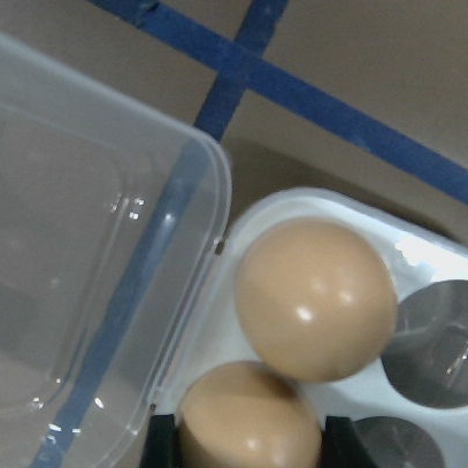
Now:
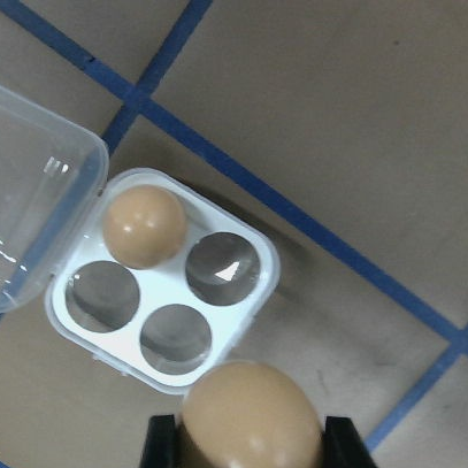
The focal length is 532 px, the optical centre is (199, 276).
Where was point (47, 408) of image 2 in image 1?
out of view
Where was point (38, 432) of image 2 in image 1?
out of view
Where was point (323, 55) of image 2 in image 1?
out of view
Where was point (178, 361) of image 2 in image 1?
out of view
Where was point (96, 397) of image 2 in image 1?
out of view
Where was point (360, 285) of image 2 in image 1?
out of view
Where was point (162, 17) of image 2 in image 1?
out of view
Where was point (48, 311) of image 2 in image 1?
out of view
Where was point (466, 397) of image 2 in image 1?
out of view
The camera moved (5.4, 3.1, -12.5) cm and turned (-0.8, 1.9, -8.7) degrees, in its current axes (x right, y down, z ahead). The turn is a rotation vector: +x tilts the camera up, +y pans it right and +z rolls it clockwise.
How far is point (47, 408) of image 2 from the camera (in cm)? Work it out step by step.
In image 1: out of view, so can't triangulate
Estimated depth ~ 33.6 cm
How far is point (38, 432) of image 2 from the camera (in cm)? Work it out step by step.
In image 1: out of view, so can't triangulate
Estimated depth ~ 34.0 cm
